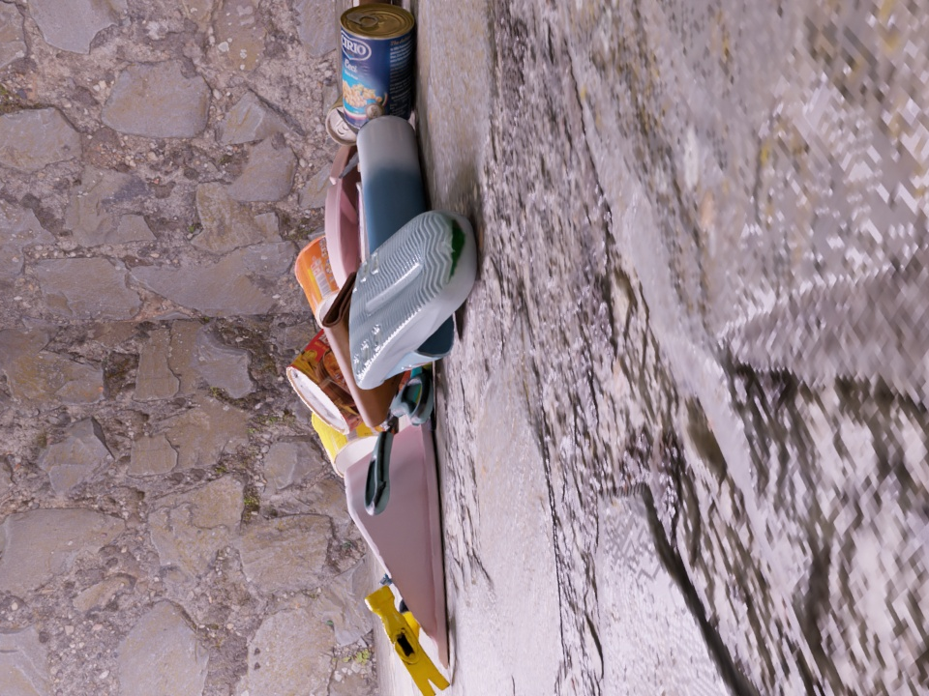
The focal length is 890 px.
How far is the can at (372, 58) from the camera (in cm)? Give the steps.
Opposite edges: (359, 5), (359, 128)
Real size across the view ≈ 13.0 cm
Size in the image = 128 - 5 = 123 px
Distance = focal length × real size / size in the image = 890 × 13.0 / 123 = 94.1 cm
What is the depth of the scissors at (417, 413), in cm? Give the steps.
Opposite edges: (432, 368), (364, 503)
Real size across the view ≈ 15.6 cm
Size in the image = √((432 - 364)² + (503 - 368)²) = 151 px
Distance = focal length × real size / size in the image = 890 × 15.6 / 151 = 91.9 cm
